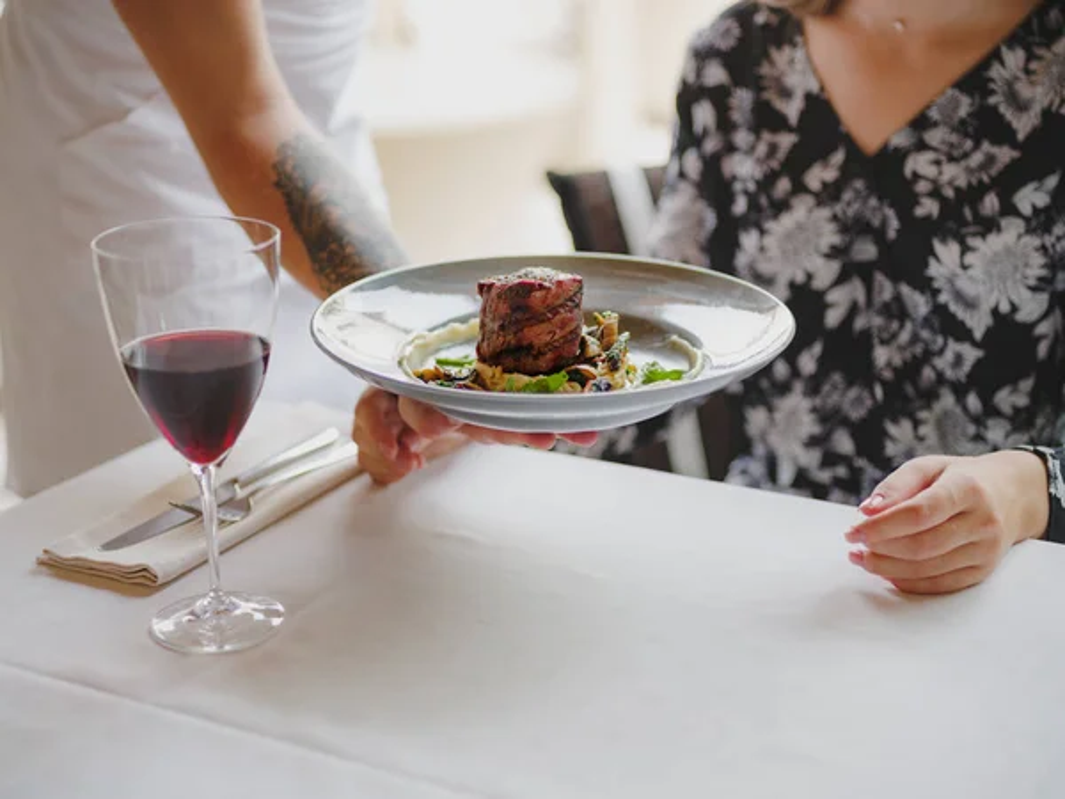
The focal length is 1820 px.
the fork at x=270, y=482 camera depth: 40.8 in.
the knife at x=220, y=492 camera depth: 40.3 in.
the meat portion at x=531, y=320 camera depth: 38.2 in.
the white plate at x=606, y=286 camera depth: 43.2 in.
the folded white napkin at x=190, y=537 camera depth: 38.7 in.
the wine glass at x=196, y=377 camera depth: 34.0 in.
